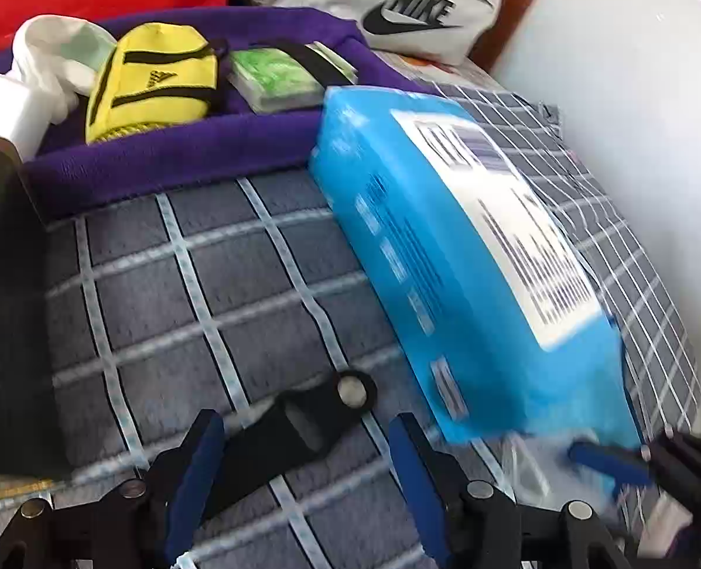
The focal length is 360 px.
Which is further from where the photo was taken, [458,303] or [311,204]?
[311,204]

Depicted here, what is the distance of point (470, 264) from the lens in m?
0.114

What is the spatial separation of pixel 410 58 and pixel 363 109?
1.031ft

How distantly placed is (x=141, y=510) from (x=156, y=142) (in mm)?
137

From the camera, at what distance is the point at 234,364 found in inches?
4.96

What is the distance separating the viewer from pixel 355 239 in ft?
0.551

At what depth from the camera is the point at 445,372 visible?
12.8 centimetres

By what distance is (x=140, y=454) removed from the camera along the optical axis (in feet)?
0.318

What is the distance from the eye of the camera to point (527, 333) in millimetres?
107

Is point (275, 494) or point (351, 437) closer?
point (275, 494)

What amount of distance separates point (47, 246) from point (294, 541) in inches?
6.36

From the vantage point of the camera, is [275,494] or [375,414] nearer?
[275,494]

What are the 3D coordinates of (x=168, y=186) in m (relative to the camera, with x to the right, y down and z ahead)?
(-0.085, -0.049, 0.152)

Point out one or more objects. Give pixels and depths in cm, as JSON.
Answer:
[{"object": "yellow zip pouch", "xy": [153, 82], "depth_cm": 15.9}]

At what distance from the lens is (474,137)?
0.532ft

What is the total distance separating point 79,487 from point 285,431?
80 mm

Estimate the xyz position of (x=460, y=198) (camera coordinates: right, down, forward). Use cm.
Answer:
(4.1, -3.3, 12.8)

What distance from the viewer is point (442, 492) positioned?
73mm
